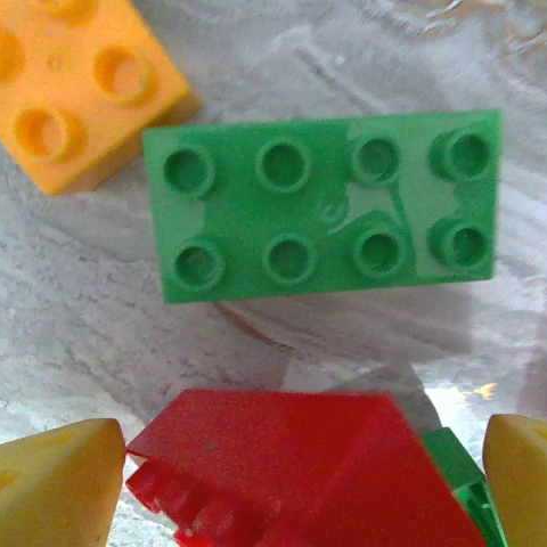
1. Which way along the left-right axis of the frame is the hand from the green lego @ (x=463, y=475)?
left
2. Please determine whether the red lego @ (x=247, y=467) exceeds 55mm in straight-line distance from the gripper's fingertips.
no
